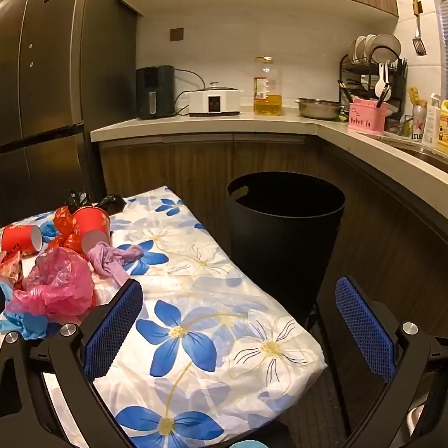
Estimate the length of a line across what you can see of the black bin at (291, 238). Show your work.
Actual size ≈ 19.3 cm
Opposite edges: (229, 226), (330, 257)
Size in the image = √((330 - 229)² + (257 - 226)²) = 106 px
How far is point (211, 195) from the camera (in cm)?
103.3
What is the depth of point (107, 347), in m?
0.065
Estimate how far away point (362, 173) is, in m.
0.589
